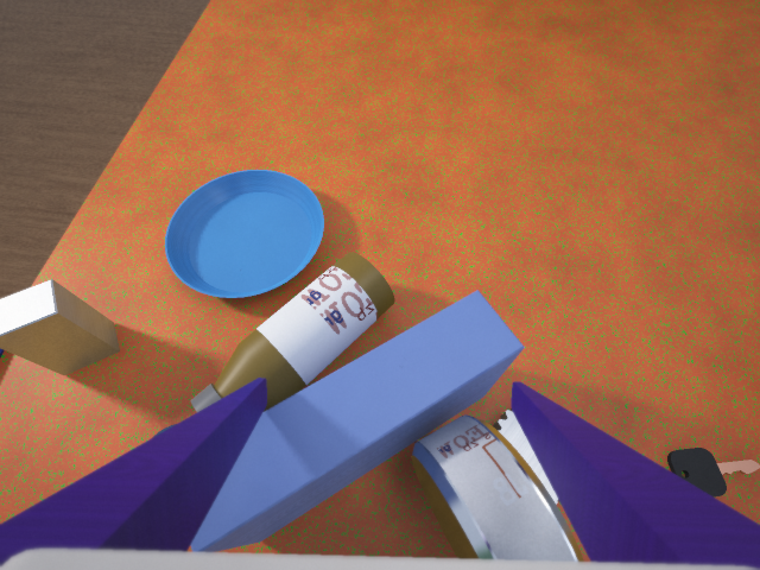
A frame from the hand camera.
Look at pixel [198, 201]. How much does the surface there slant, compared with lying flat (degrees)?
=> 54
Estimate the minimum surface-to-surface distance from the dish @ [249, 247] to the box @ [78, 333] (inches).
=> 2
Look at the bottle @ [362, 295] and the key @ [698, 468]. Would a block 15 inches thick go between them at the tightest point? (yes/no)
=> No
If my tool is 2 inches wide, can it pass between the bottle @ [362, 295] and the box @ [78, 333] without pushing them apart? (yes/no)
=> Yes
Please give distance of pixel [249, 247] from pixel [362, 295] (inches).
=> 4
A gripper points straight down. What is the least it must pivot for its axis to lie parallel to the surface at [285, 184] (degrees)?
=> 36
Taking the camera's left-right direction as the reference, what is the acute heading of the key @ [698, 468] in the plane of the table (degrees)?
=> 6
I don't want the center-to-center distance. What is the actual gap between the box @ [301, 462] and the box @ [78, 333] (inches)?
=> 5
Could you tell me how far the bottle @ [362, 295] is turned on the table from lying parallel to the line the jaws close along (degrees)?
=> 47
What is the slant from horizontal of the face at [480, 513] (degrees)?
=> 10
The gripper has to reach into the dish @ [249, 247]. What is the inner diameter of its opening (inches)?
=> 4
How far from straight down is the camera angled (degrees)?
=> 29
